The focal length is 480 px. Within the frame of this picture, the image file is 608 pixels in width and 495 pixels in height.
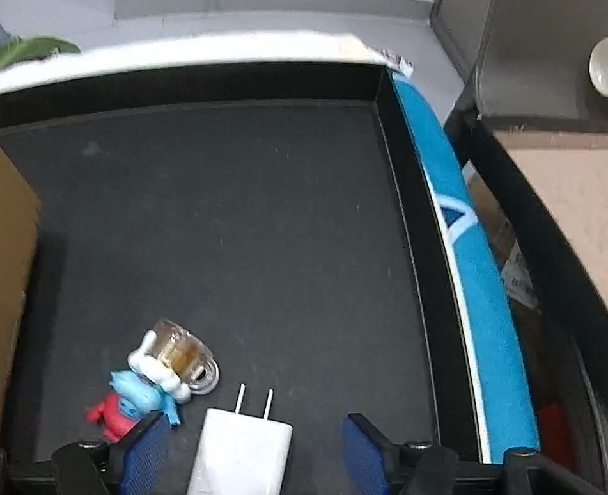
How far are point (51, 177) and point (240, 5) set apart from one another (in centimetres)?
115.6

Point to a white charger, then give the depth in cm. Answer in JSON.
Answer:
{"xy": [241, 478], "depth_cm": 17.4}

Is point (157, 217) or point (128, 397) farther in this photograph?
point (157, 217)

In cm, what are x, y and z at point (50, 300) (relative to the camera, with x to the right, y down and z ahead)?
(-13.5, 2.6, 22.8)

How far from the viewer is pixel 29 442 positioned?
18.6 centimetres

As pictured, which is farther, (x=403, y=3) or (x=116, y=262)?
(x=403, y=3)

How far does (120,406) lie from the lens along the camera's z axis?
188 millimetres

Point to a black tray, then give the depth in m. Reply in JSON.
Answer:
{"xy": [216, 193], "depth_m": 0.270}

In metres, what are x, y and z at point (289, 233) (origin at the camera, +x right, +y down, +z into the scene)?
(-0.008, -0.008, 0.260)

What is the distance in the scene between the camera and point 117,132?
0.962 feet

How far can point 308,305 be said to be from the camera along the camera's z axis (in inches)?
9.37

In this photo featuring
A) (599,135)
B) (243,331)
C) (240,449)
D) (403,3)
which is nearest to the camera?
(240,449)

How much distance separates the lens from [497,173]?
32.0 centimetres

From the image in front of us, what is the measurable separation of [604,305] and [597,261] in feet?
0.271

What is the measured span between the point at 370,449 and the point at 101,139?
268 millimetres

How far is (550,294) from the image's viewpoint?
11.29 inches

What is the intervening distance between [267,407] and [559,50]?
17.63 inches

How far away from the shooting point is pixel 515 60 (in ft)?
1.380

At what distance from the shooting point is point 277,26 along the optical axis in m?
1.227
